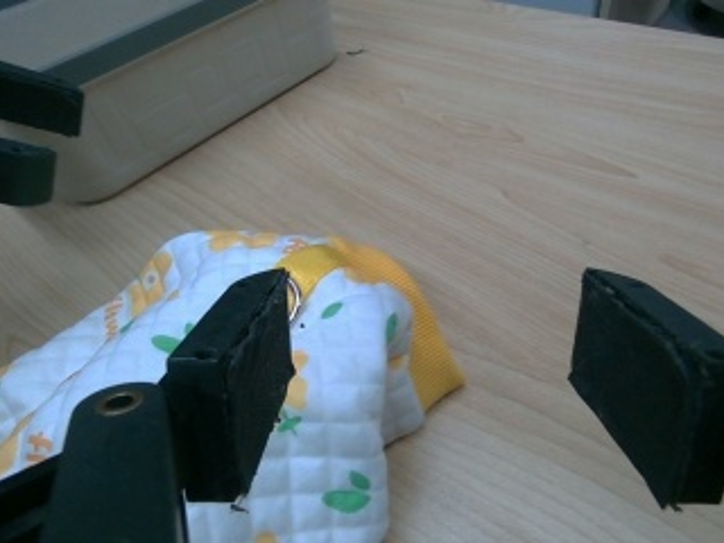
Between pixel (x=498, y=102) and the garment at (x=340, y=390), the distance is 0.270 meters.
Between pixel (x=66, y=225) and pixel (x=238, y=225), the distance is 0.120 meters.
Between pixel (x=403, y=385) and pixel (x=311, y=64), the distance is 0.308 meters.
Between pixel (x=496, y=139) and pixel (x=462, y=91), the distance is 0.067 meters.
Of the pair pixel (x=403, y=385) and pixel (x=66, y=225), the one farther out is pixel (x=66, y=225).
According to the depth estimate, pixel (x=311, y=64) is 0.400 meters from the camera.
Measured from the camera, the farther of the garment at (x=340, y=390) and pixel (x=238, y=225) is pixel (x=238, y=225).
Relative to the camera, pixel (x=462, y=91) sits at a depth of 0.359 meters.
